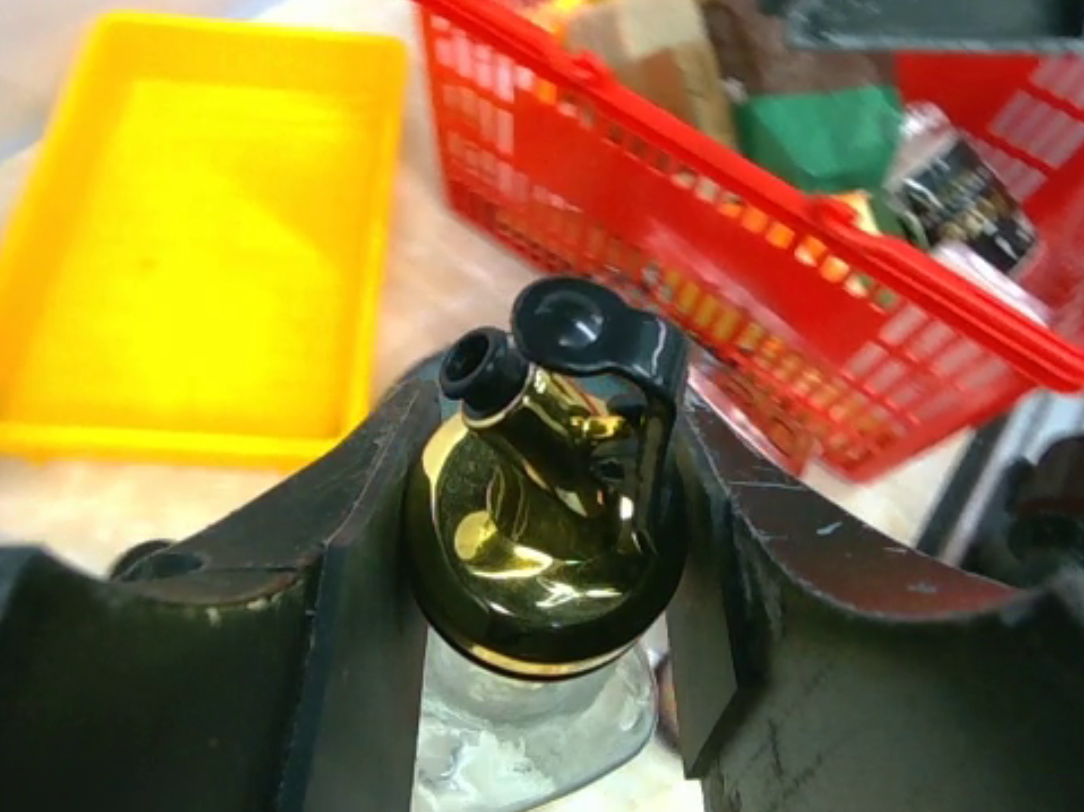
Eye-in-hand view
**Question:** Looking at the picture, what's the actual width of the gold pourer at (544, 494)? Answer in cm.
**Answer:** 3.0 cm

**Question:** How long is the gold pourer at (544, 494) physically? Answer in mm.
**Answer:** 50 mm

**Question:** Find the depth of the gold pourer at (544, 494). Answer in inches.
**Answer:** 4.3 in

